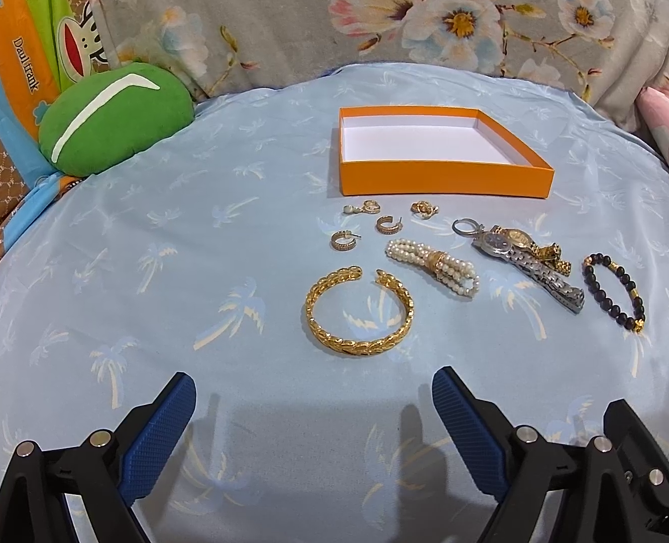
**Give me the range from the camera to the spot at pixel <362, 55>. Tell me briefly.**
The depth of the spot at pixel <362, 55> is 53.2 centimetres.

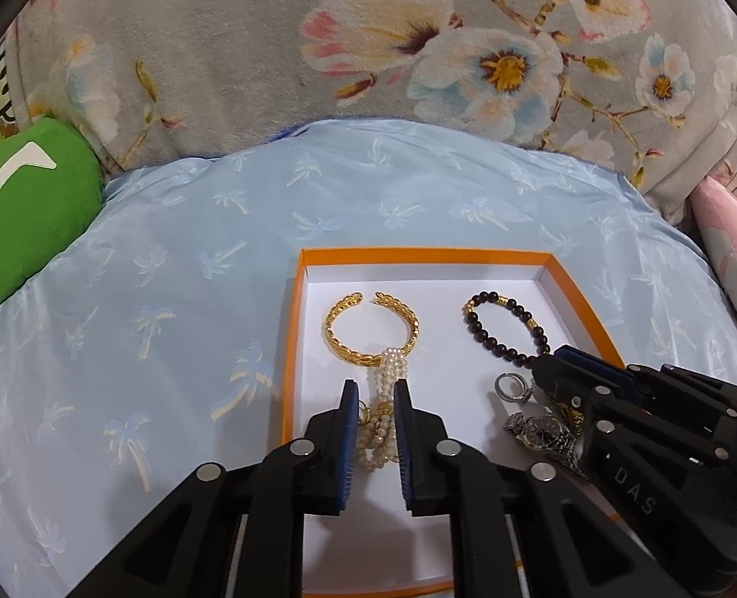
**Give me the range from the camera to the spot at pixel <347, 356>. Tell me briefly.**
The depth of the spot at pixel <347, 356> is 18.4 centimetres.

